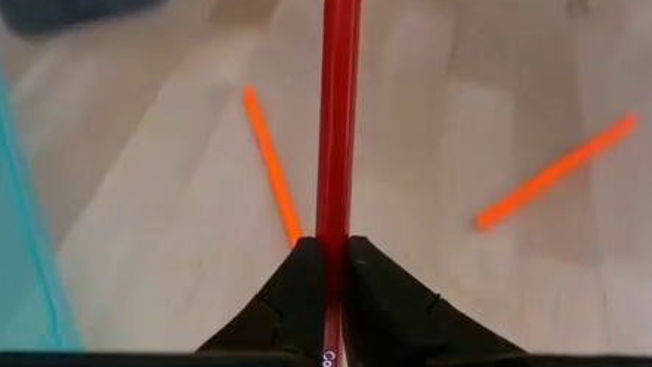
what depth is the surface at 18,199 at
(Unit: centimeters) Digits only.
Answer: 25.5
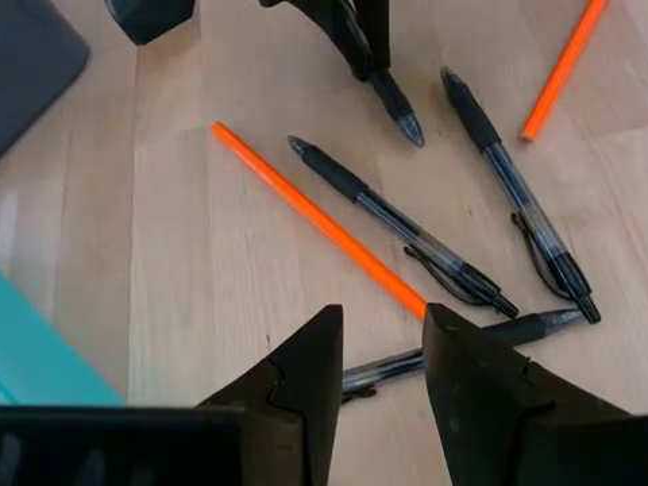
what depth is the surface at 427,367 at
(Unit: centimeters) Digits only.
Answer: 9.7
